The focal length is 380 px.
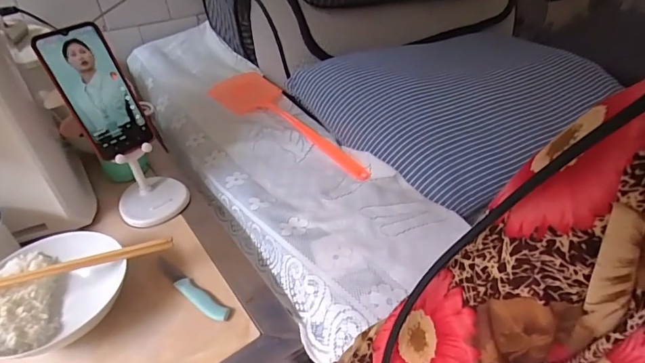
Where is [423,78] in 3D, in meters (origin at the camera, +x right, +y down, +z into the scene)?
(0.228, -0.233, 0.868)

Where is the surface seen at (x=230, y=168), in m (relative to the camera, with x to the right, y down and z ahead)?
(-0.156, -0.022, 0.646)

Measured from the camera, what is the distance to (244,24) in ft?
2.858

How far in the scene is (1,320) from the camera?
390mm

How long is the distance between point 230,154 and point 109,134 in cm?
21.2

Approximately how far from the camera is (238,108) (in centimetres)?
83.3

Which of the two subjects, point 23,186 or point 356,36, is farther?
point 356,36

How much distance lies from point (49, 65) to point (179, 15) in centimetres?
59.0

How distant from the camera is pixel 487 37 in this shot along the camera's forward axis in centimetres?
103.8

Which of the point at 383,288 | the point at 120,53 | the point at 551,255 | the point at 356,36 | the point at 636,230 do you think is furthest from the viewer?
the point at 120,53

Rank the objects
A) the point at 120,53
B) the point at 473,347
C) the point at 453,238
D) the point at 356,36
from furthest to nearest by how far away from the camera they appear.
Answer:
1. the point at 120,53
2. the point at 356,36
3. the point at 453,238
4. the point at 473,347

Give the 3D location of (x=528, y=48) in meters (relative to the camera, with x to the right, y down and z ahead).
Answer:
(0.541, -0.349, 1.005)

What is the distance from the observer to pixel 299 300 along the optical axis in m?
0.452

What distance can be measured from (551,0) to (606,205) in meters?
1.358

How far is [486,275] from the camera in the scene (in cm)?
22.6

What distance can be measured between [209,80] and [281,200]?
46.5 cm

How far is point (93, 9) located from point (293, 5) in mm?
475

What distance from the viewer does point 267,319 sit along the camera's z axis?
17.04 inches

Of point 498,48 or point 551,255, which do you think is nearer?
point 551,255

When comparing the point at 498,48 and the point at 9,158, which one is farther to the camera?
the point at 498,48

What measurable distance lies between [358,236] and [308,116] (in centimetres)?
36.9

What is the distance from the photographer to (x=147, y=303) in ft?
1.473

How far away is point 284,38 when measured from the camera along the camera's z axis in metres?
0.798
